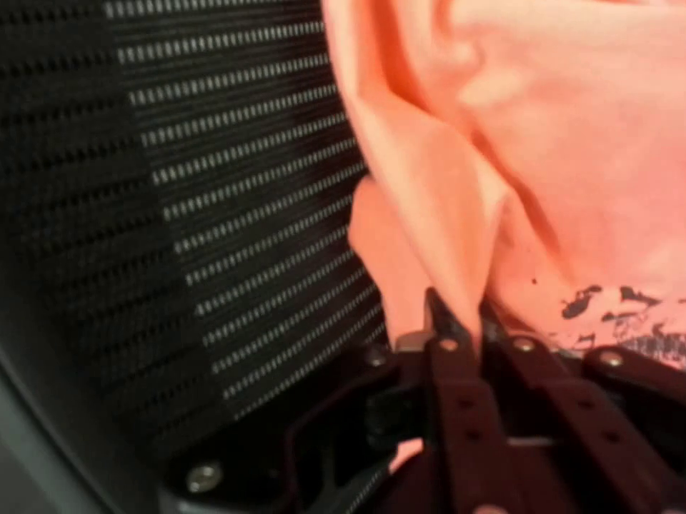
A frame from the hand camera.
1. Depth reading at the surface at 22,463?
[a] 25 cm [b] 13 cm
b
2. Depth reading at the surface at 43,144?
[a] 53 cm [b] 12 cm [c] 109 cm [d] 25 cm
b
3. Depth reading at the surface at 171,73?
[a] 7 cm [b] 15 cm [c] 68 cm [d] 32 cm
b
4. Depth reading at the surface at 449,394?
[a] 21 cm [b] 5 cm [c] 45 cm [d] 10 cm
d
